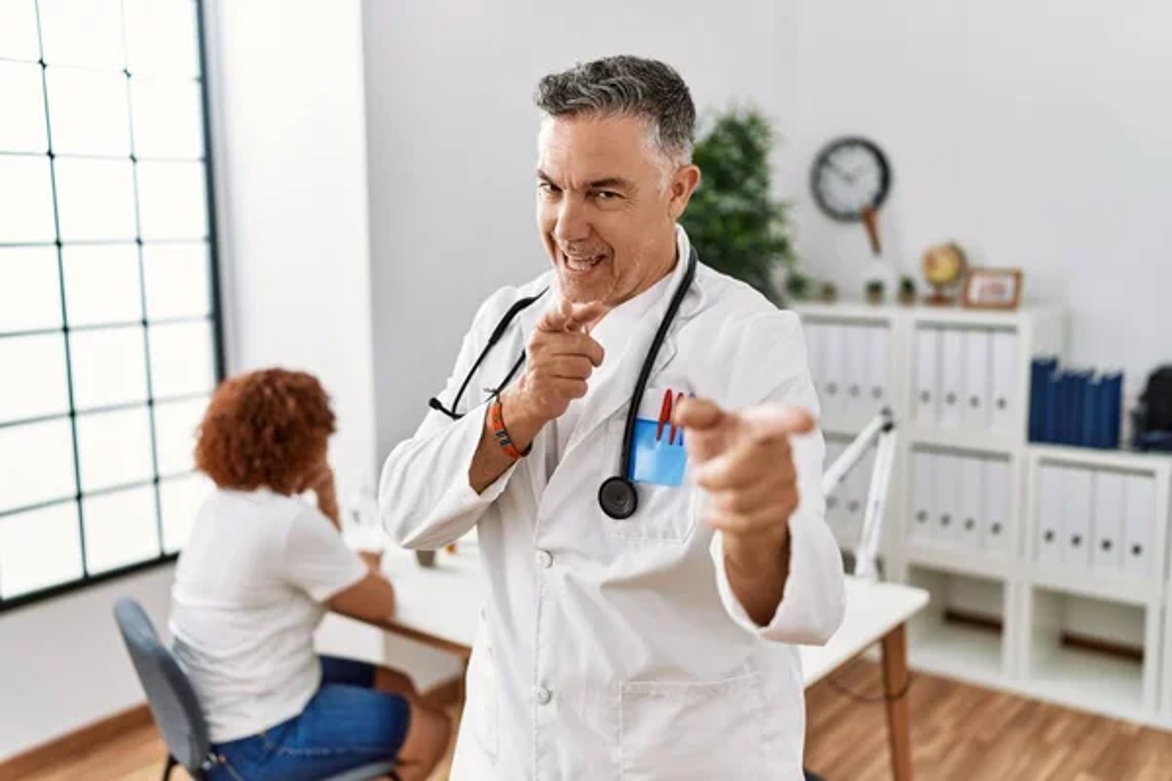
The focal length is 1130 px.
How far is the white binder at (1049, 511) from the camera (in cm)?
385.4
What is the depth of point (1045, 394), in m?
3.87
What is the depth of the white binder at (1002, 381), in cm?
389.1
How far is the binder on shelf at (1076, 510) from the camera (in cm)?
380.1
